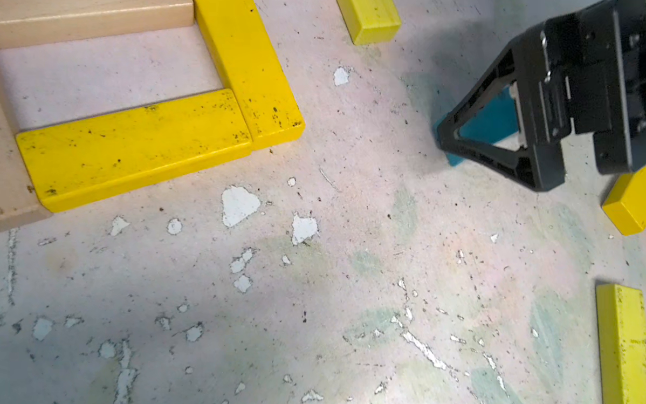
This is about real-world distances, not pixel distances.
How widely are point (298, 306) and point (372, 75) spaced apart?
0.461 feet

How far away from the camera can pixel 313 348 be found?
0.18 meters

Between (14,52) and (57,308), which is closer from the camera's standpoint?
(57,308)

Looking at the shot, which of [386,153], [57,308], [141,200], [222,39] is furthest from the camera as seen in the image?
[386,153]

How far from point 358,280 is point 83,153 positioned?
13.6cm

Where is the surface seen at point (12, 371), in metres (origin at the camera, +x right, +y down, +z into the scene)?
(-0.120, 0.062, 0.141)

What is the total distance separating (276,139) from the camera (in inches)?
7.60

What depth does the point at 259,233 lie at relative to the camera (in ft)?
0.60

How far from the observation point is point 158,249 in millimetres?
169

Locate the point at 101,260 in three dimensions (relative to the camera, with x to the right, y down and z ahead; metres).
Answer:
(-0.096, 0.024, 0.162)

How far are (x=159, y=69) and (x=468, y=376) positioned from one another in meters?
0.23

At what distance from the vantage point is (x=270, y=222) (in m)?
0.19

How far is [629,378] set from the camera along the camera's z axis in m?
0.21

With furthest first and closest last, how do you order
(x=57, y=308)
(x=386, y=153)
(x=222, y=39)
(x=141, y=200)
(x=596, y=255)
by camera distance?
1. (x=596, y=255)
2. (x=386, y=153)
3. (x=222, y=39)
4. (x=141, y=200)
5. (x=57, y=308)

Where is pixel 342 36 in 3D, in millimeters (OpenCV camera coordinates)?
(12, -94, 235)

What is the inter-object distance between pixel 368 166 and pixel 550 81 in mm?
98

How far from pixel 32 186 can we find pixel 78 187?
0.050 ft

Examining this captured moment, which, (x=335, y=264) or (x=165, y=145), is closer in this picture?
(x=165, y=145)

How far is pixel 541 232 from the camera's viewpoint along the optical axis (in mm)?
242

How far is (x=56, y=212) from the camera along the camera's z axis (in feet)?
0.53

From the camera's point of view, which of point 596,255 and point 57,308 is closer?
point 57,308

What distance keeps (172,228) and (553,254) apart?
0.24m

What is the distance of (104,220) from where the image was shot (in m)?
0.17
